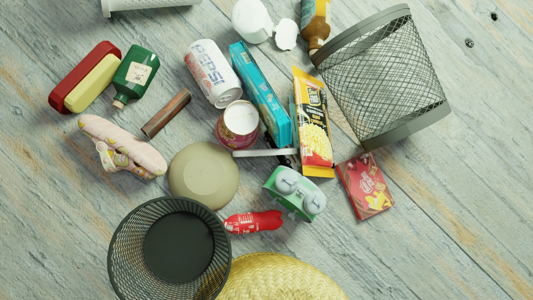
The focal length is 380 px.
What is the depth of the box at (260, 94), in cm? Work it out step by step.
Opposite edges: (232, 44), (290, 144)
True span ≈ 23.4 cm
Apparent span = √((290 − 232)² + (144 − 44)²) = 116 px
Depth = focal length × true span / apparent span = 380 × 23.4 / 116 = 76.7 cm
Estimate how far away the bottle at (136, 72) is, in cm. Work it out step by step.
Opposite edges: (148, 50), (116, 107)
True span ≈ 13.7 cm
Apparent span = √((148 − 116)² + (107 − 50)²) = 65 px
Depth = focal length × true span / apparent span = 380 × 13.7 / 65 = 80.1 cm
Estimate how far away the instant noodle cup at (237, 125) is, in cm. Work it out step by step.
Opposite edges: (237, 100), (237, 150)
True span ≈ 10.4 cm
Apparent span = 150 − 100 = 50 px
Depth = focal length × true span / apparent span = 380 × 10.4 / 50 = 79.0 cm
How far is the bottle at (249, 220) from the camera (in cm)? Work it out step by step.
Opposite edges: (225, 226), (282, 219)
True span ≈ 12.0 cm
Apparent span = √((282 − 225)² + (226 − 219)²) = 57 px
Depth = focal length × true span / apparent span = 380 × 12.0 / 57 = 80.0 cm
